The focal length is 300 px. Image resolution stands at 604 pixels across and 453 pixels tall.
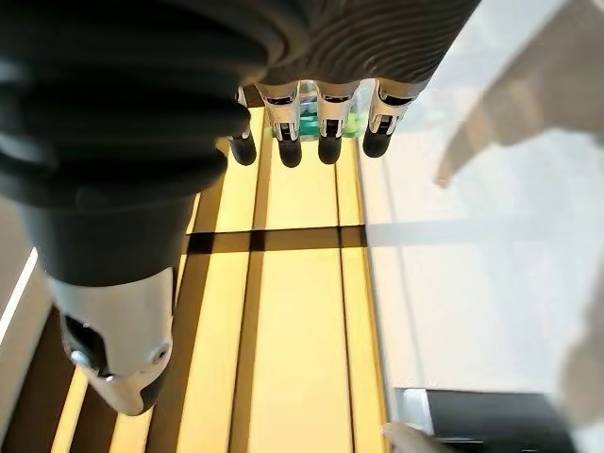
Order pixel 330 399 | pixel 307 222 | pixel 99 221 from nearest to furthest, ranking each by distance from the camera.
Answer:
pixel 99 221
pixel 330 399
pixel 307 222

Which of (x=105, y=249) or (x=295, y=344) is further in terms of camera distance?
(x=295, y=344)

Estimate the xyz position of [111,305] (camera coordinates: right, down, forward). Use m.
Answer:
(-0.041, 0.015, 0.069)

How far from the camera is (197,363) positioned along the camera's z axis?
0.59 metres

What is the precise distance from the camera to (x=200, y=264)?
704mm

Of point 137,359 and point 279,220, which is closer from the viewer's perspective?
point 137,359

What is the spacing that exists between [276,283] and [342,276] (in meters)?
0.15

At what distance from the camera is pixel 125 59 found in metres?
0.05

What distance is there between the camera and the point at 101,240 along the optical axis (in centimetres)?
6.2

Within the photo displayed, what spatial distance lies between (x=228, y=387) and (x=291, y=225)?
379 mm

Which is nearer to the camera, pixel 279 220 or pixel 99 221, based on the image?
pixel 99 221

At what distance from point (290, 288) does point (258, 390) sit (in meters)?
0.21

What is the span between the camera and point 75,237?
0.06m

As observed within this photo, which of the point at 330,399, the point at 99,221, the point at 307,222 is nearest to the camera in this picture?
the point at 99,221

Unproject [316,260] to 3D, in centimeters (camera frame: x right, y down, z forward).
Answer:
(6.7, 4.4, 68.3)

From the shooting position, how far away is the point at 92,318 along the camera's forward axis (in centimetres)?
7.0

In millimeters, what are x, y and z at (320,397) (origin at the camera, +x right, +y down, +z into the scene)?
(60, 289, 552)

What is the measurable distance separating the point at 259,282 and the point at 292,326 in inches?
4.89

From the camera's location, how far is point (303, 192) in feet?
2.56

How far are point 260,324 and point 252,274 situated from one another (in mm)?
117

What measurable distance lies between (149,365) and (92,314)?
21 mm

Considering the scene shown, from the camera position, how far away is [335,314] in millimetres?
619

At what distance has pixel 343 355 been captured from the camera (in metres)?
0.58
